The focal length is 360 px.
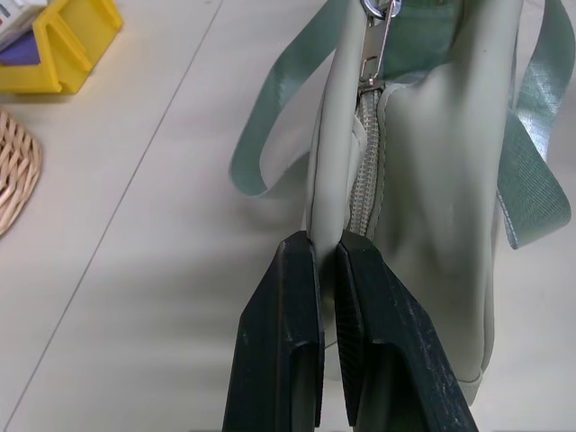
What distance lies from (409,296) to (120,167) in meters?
0.311

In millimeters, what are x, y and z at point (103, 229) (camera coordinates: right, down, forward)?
(-149, 9, 286)

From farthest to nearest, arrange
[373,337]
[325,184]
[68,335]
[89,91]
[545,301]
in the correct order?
1. [89,91]
2. [68,335]
3. [545,301]
4. [325,184]
5. [373,337]

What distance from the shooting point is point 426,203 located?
0.314ft

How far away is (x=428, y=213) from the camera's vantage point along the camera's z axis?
0.095 m

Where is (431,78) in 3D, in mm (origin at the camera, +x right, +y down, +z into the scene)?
(41, -39, 100)

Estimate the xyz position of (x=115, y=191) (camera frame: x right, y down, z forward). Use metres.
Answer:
(-0.148, -0.023, 0.306)

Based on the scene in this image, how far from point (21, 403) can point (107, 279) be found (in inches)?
3.52

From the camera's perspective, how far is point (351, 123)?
90 millimetres

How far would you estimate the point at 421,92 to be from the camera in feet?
0.321

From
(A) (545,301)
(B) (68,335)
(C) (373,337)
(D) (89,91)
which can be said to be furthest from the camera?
(D) (89,91)

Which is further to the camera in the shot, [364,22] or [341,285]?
[364,22]

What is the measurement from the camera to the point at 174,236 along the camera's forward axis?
268 millimetres

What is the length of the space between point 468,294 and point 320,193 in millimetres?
47

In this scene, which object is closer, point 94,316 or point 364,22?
point 364,22

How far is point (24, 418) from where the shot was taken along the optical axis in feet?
0.720

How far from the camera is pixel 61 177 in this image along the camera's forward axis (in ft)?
1.077

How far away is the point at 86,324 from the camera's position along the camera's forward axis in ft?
0.803

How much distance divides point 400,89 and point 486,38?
0.026 meters

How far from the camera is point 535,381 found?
17.7 cm

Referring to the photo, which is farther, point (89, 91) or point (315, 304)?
point (89, 91)

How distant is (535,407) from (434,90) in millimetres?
168
